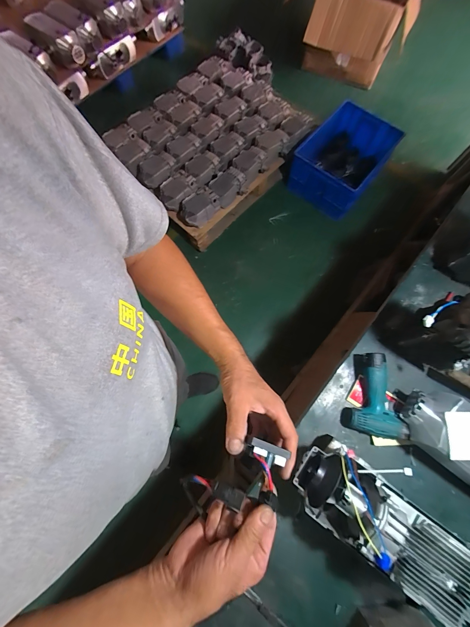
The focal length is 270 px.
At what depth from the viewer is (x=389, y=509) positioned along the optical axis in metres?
0.485

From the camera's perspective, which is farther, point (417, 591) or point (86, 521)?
point (417, 591)

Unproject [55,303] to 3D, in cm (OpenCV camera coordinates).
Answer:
(-12.1, -0.6, 17.9)

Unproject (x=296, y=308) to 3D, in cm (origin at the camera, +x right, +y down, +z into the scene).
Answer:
(33.7, -2.6, 146.1)

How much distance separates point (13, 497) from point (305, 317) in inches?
54.27

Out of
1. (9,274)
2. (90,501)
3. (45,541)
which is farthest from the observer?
(90,501)

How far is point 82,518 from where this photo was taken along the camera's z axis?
0.211 meters

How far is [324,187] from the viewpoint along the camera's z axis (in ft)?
5.044

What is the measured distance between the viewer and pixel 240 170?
1.468m

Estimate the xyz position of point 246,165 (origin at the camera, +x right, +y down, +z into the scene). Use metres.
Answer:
(0.064, -0.812, 1.458)

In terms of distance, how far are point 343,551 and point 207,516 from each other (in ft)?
1.622

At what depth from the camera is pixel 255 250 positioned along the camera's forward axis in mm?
1608

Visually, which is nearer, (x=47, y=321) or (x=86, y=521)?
(x=47, y=321)

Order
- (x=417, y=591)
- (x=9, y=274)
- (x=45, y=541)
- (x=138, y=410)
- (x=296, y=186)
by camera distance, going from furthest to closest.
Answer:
(x=296, y=186), (x=417, y=591), (x=138, y=410), (x=45, y=541), (x=9, y=274)

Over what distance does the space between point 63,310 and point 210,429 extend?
136.5cm

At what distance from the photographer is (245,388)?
14.06 inches

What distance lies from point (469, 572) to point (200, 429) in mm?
1129

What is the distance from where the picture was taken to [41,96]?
0.175 meters

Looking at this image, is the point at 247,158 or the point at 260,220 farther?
the point at 260,220

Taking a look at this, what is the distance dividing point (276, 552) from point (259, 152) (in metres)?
1.704

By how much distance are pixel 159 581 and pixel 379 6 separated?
7.870ft

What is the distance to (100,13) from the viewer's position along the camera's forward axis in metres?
1.594

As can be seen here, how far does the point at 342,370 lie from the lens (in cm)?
72.4
